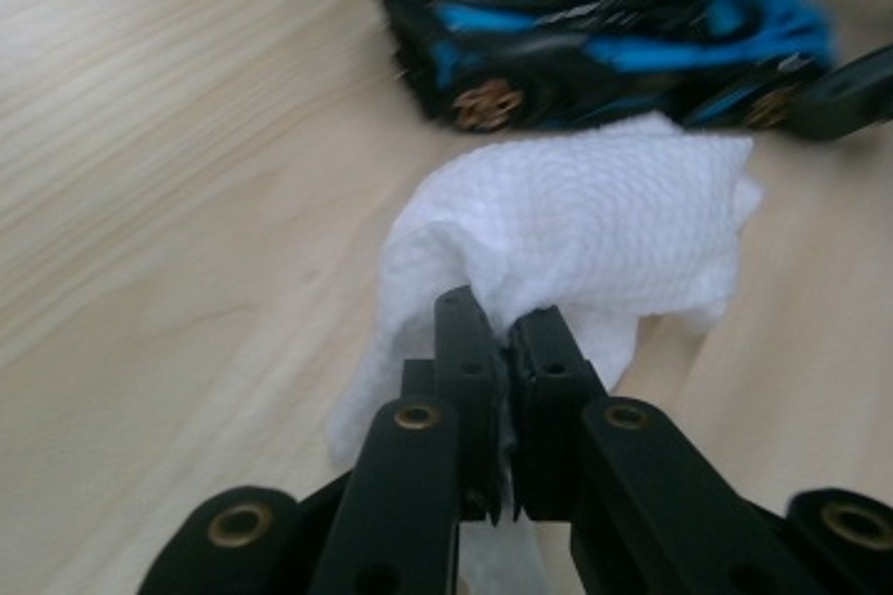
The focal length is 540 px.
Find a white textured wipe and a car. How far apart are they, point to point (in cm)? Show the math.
White textured wipe: pixel (584, 221), depth ≈ 10.0 cm
Car: pixel (509, 63), depth ≈ 13.0 cm
Offset across the image ≈ 4.4 cm
Depth offset = 13.0 - 10.0 = 3.0 cm
Distance = √(offset across the image² + depth offset²) = √(4.4² + 3.0²) = 5.3 cm
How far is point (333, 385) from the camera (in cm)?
11.3
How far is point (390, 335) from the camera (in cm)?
10.0
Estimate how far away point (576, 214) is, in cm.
10.0
